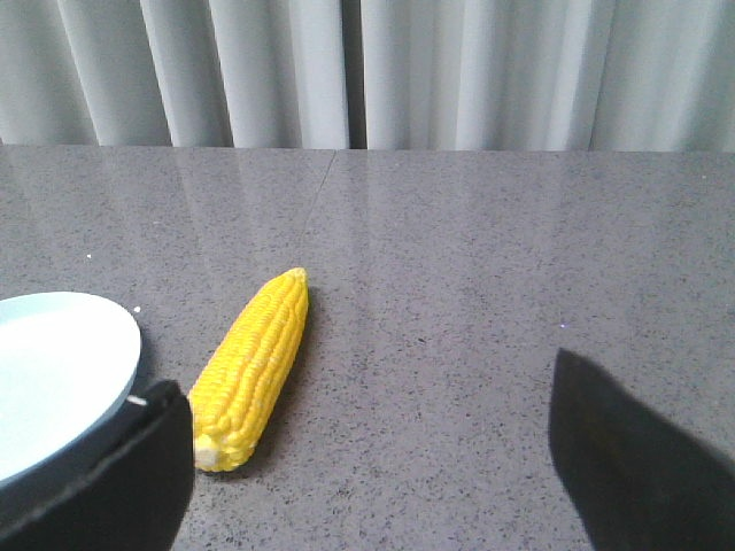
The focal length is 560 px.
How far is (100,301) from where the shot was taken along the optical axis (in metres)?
0.44

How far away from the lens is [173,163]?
2.329 feet

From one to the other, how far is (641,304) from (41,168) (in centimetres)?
69.3

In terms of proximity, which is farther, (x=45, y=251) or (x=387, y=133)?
(x=387, y=133)

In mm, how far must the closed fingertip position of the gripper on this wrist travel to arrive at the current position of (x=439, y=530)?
214

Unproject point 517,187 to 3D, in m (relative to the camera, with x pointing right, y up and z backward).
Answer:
(0.168, 0.082, -0.621)

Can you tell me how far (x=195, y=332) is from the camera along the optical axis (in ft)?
1.44

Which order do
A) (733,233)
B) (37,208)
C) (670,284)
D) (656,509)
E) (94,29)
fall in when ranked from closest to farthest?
(656,509), (670,284), (733,233), (37,208), (94,29)

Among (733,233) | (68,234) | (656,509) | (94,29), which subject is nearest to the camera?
(656,509)

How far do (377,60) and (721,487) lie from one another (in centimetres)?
66.5

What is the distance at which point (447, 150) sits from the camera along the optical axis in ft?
2.34

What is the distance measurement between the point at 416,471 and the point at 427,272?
0.20m

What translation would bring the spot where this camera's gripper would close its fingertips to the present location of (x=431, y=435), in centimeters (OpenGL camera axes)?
(3.8, -7.5, -23.2)

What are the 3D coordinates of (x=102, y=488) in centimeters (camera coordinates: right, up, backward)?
(-3.7, -3.2, -8.2)

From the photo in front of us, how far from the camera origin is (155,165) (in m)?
0.71

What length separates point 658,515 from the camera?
0.263ft

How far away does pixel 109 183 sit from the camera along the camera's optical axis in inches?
26.31

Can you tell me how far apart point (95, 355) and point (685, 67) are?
666mm

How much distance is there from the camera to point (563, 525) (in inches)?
11.73

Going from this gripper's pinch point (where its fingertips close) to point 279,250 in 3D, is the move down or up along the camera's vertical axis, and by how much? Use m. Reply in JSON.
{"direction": "up", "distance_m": 0.043}

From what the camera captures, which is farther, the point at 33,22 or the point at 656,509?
the point at 33,22

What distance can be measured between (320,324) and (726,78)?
56.0cm

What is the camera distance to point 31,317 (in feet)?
1.46

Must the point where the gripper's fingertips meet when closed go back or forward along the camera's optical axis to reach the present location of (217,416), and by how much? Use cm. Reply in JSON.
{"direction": "forward", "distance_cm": 19.1}

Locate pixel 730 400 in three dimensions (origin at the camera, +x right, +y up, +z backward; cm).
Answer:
(23.3, -8.8, -36.3)

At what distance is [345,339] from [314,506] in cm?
13.7

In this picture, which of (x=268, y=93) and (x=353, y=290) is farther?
(x=268, y=93)
